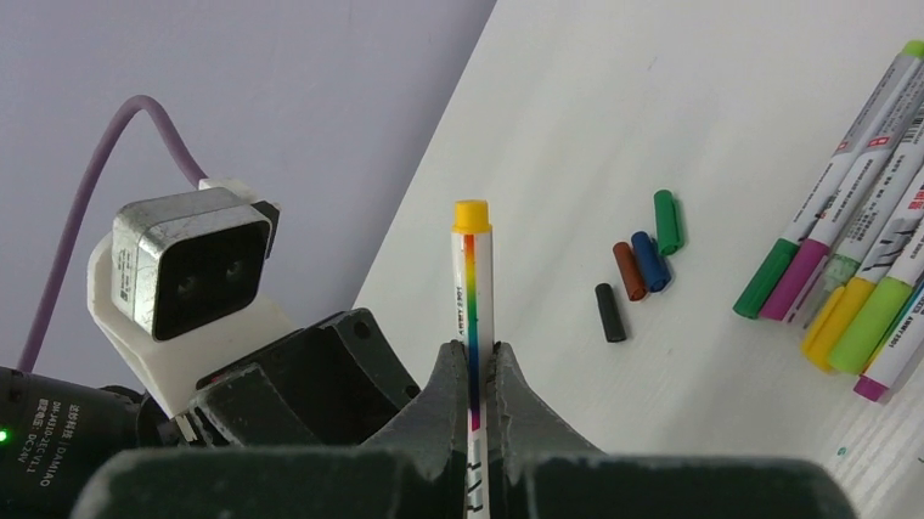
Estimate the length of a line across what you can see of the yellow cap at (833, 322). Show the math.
True size ≈ 4.0 cm
Edge pixels: (813, 362), (857, 277)
Size in pixels = √((857 − 813)² + (362 − 277)²) = 96 px
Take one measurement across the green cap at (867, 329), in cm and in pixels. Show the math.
True size ≈ 4.1 cm
Edge pixels: (840, 371), (899, 281)
Size in pixels = √((899 − 840)² + (371 − 281)²) = 108 px
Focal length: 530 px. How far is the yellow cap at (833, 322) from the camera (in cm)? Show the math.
Depth = focal length × true size / size in pixels = 530 × 4.0 / 96 = 22.1 cm
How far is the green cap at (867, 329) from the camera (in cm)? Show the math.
Depth = focal length × true size / size in pixels = 530 × 4.1 / 108 = 20.1 cm
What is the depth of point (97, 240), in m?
0.600
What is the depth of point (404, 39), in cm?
64.4
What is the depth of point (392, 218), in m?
0.734
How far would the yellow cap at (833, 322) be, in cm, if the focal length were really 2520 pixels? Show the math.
Depth = focal length × true size / size in pixels = 2520 × 4.0 / 96 = 105.0 cm
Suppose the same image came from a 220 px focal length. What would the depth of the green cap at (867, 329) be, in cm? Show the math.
Depth = focal length × true size / size in pixels = 220 × 4.1 / 108 = 8.4 cm
